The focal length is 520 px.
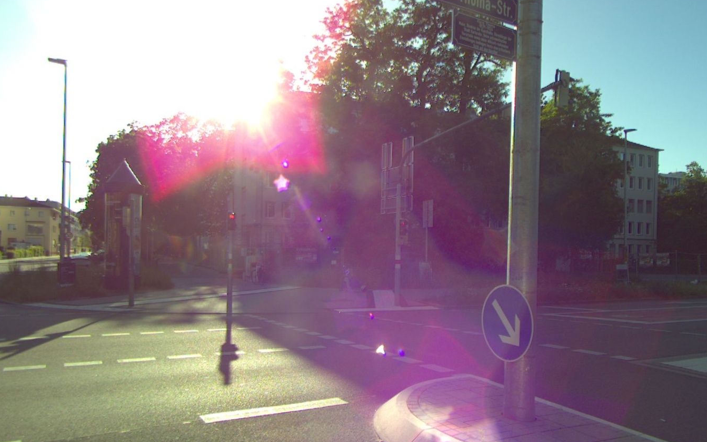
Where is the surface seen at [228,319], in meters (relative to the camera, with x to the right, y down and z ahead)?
(-3.10, 2.33, 12.58)

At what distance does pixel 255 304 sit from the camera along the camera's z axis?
16930 mm

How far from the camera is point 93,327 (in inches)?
431

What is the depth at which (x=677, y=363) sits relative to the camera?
7.18m

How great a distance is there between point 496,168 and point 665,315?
17.3m

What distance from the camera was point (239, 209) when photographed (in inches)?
2495

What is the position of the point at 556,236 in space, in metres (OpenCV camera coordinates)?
(12.95, 0.98, 33.60)

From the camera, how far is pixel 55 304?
54.4 feet

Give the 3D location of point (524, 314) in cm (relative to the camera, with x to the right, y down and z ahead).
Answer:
(132, 70, 401)

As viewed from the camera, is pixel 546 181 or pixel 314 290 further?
pixel 546 181

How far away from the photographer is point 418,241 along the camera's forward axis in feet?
88.7

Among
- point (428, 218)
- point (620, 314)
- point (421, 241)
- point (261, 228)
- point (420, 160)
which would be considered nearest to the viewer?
point (620, 314)

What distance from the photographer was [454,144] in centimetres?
3115

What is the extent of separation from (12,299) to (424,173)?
23.8m

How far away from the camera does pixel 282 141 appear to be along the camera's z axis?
40118 mm

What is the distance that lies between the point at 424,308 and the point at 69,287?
1312 centimetres

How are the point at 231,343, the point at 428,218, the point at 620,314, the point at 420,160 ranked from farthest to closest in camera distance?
the point at 420,160, the point at 428,218, the point at 620,314, the point at 231,343

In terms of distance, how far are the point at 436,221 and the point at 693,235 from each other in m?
60.7

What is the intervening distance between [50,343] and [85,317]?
4489mm

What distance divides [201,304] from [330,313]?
4860 millimetres

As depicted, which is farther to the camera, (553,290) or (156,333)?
(553,290)

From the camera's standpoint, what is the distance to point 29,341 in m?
8.75

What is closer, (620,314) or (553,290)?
(620,314)
